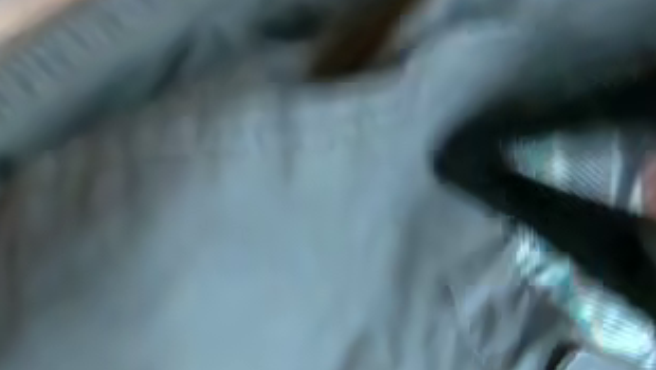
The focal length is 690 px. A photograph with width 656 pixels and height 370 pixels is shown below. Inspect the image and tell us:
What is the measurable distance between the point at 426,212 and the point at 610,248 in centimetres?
6.8

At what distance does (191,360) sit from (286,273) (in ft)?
0.131

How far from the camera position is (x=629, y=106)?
0.181 metres

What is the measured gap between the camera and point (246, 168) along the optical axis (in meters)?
0.197

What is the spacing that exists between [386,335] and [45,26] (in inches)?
5.97

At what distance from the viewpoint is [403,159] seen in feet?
0.764

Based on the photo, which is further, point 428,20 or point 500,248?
point 500,248

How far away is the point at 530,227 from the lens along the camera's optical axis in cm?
20.0

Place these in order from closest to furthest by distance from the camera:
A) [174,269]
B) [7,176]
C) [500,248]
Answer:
[7,176], [174,269], [500,248]

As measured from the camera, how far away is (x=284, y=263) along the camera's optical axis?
21.1cm

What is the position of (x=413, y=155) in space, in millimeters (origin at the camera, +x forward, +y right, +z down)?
(235, 26, -9)

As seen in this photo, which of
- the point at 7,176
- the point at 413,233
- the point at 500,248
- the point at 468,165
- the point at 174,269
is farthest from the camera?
the point at 500,248

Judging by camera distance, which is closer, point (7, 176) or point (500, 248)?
point (7, 176)

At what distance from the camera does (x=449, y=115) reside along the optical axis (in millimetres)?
241

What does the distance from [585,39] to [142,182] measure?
0.597 feet

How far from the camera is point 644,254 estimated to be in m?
0.189

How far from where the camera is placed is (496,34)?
252 mm

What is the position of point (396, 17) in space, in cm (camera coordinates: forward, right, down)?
(22.6, 2.0, -5.1)

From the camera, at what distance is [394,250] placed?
0.793ft

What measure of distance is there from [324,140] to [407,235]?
0.053m

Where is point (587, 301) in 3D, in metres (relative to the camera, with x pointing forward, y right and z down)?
(0.319, 0.110, 0.052)

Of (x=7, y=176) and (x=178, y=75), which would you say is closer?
(x=7, y=176)
